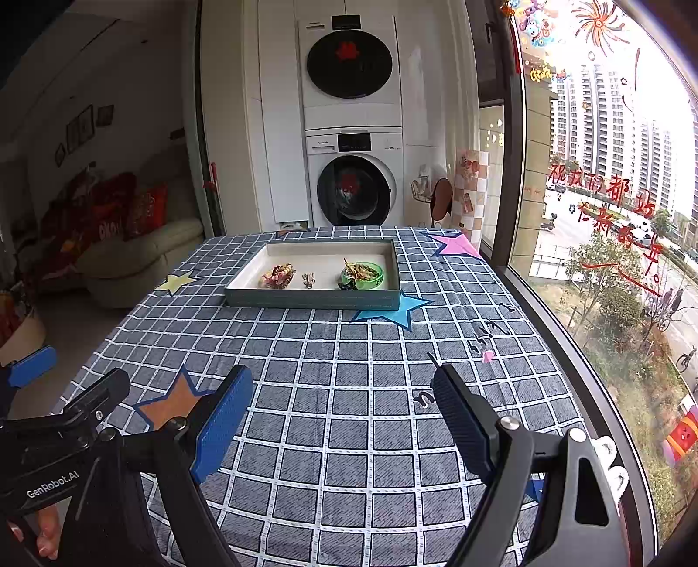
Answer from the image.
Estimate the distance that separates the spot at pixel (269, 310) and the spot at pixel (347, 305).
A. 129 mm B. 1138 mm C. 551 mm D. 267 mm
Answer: A
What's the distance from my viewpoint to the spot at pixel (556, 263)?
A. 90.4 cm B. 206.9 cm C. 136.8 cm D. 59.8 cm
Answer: A
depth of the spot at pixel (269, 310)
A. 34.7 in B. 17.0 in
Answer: B
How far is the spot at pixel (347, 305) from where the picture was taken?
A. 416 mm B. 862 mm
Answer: A
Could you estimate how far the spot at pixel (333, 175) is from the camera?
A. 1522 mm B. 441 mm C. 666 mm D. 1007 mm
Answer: A
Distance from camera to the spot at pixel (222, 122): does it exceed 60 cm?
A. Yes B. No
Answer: A
